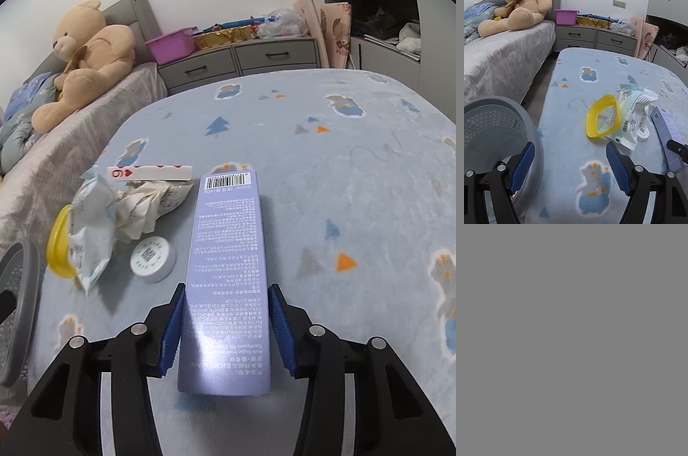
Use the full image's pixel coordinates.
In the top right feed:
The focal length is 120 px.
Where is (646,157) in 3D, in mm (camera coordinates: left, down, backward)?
(-132, 83, -183)

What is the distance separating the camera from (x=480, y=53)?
1.068 feet

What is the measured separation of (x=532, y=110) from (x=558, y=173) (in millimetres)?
700

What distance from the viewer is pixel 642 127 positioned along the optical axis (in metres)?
0.214

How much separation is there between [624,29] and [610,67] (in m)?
1.098

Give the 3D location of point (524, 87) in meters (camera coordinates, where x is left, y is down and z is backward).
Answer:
(0.323, -0.156, -0.696)

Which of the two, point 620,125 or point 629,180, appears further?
point 620,125

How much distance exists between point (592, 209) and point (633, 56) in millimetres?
1526

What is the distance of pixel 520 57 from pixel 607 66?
18.87 inches

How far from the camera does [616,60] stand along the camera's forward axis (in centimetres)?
45.1

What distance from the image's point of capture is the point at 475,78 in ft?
0.958

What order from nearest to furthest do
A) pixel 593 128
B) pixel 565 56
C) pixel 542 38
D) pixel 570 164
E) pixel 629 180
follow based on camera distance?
1. pixel 629 180
2. pixel 570 164
3. pixel 593 128
4. pixel 565 56
5. pixel 542 38

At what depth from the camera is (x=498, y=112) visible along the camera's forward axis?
229 millimetres

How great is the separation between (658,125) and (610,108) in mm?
120

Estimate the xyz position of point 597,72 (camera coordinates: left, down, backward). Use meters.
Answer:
(-0.070, -0.127, -0.360)

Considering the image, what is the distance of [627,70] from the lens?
1.317 feet

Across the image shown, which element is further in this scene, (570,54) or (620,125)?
(570,54)

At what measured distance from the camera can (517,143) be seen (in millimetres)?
319

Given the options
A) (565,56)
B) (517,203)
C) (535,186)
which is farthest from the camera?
(565,56)

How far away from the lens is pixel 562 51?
0.463 m

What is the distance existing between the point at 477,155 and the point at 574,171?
1.009 feet

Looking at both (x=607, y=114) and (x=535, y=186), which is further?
(x=607, y=114)

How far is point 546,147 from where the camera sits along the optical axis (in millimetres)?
184
